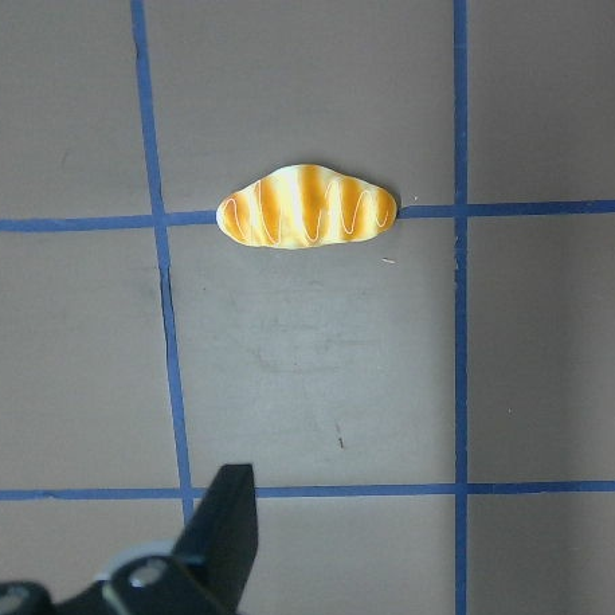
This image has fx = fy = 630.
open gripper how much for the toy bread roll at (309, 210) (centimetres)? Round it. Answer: 6 cm, roughly.
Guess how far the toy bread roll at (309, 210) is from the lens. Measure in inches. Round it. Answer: Approximately 18 in.
